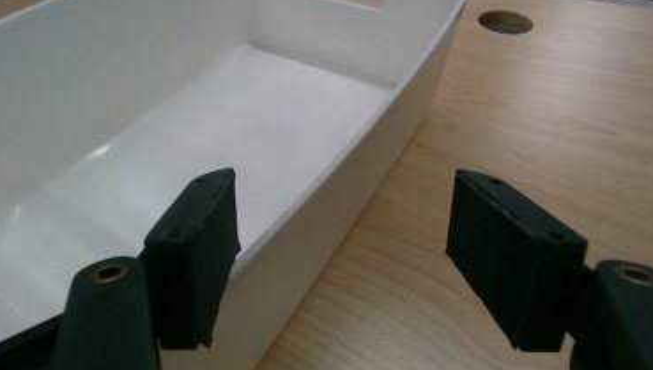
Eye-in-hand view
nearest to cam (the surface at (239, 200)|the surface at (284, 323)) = surface at (284, 323)
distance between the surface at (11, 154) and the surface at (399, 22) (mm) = 257
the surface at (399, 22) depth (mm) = 269
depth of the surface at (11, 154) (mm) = 210
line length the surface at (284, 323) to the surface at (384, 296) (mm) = 51
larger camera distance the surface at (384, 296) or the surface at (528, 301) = surface at (384, 296)
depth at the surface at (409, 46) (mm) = 275
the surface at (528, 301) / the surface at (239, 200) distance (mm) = 180
